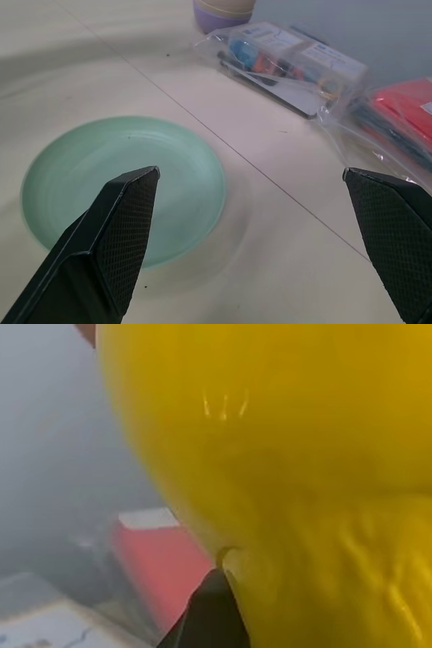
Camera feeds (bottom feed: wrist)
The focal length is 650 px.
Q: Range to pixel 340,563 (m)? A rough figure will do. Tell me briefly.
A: About 0.06 meters from the camera.
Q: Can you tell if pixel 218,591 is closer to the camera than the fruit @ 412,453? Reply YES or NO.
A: NO.
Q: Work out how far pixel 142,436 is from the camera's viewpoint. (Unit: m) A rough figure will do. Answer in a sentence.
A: It's about 0.07 meters away.
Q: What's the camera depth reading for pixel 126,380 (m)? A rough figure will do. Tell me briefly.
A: Maybe 0.06 meters.
